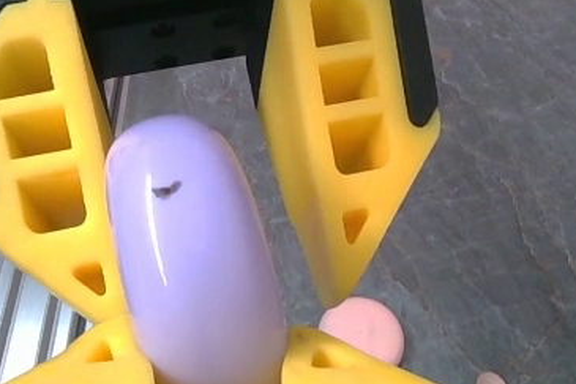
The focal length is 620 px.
down or up in the image to keep the gripper away from the lilac case at x=191, y=261?
Options: down | up
-> down
is the robot hand on the right or left of the pink case at x=363, y=329 in this shot?
Options: left | right
-> left
Using the lilac case at x=191, y=261 as the baseline, is the pink case at x=363, y=329 farther from the camera or closer to it?
Options: closer | farther
-> farther
If you use the lilac case at x=191, y=261 as a reference, is the pink case at x=363, y=329 on the left or the right in the photo?
Options: right | left
-> right
To put the lilac case at x=191, y=261 at the pink case at x=363, y=329, which way in the frame must it move? Answer with up or down.
Options: up | down
-> down
